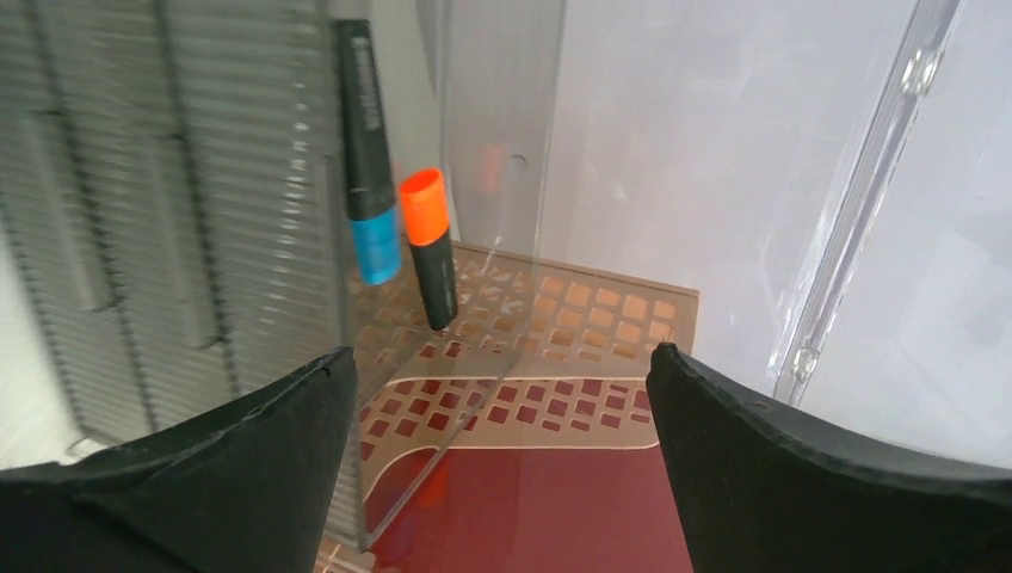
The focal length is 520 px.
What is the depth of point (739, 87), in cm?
44.0
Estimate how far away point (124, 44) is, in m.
0.145
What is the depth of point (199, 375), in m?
0.192
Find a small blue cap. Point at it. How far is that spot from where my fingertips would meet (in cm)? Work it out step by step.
Where the fingertips would meet: at (502, 353), depth ~ 14.9 cm
Small blue cap: at (374, 232), depth ~ 21.9 cm
Ahead = object depth - fingertip depth = 21.9 - 14.9 = 7.0 cm
Right of the fingertips ~ -5.5 cm
Down from the fingertips ~ -4.3 cm
Total distance = sqrt(ahead**2 + right**2 + down**2) = sqrt(7.0**2 + (-5.5)**2 + (-4.3)**2) = 9.9 cm
